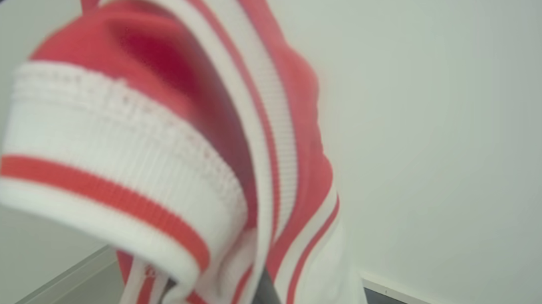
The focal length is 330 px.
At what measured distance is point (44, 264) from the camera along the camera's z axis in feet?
2.04

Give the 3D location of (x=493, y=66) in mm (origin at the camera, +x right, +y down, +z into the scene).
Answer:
(289, -111, 500)

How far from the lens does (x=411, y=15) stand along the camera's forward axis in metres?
0.53

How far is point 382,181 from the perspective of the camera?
62.8 cm

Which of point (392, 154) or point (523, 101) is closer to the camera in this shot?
point (523, 101)

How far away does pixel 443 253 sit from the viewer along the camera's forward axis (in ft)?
2.02

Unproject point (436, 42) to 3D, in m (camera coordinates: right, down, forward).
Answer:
(0.226, -0.150, 0.523)

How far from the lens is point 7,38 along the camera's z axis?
525 millimetres

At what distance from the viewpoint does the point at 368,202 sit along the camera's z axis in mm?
655

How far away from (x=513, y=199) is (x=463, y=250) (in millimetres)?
119

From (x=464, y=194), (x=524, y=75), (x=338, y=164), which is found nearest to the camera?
(x=524, y=75)

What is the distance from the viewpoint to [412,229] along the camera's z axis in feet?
2.06

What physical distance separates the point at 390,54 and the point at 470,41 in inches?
3.97

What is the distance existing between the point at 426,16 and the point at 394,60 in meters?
0.07

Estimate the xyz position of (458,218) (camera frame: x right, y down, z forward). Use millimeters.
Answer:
(303, 110, 583)

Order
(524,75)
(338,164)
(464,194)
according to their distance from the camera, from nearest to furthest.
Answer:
(524,75) < (464,194) < (338,164)

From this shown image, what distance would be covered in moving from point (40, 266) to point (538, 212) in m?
0.90

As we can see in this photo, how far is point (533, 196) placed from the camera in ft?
1.72

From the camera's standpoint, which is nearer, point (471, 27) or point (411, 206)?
point (471, 27)

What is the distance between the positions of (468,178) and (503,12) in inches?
9.07

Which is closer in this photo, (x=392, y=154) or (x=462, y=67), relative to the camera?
(x=462, y=67)

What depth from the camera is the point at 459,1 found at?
49.6cm

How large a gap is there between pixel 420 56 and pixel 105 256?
78.0 centimetres
